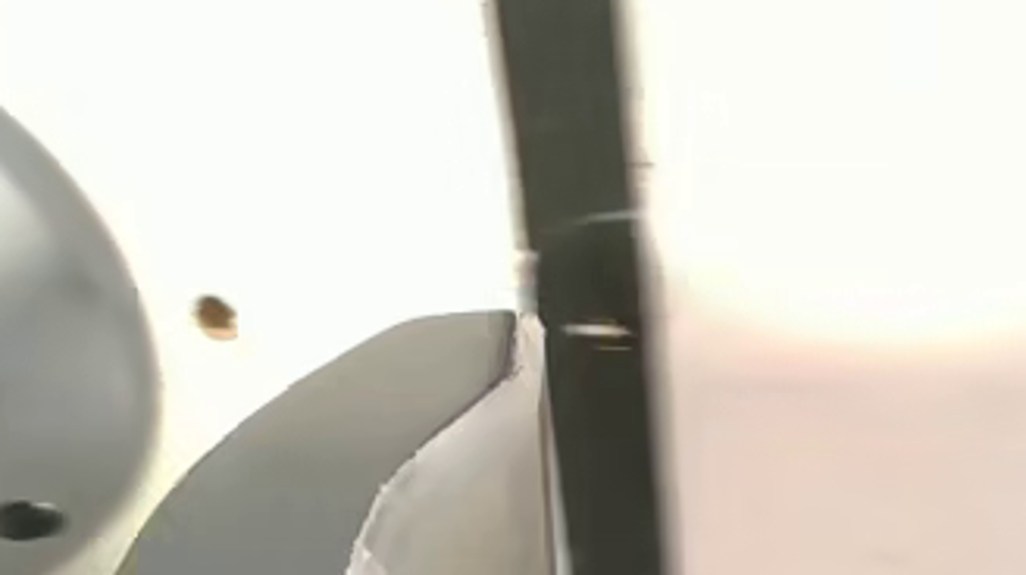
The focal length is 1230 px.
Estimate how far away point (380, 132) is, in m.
0.181
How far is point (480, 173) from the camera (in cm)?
18.2
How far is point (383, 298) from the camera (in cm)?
19.5
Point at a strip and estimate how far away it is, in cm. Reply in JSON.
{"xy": [570, 160], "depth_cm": 17.9}
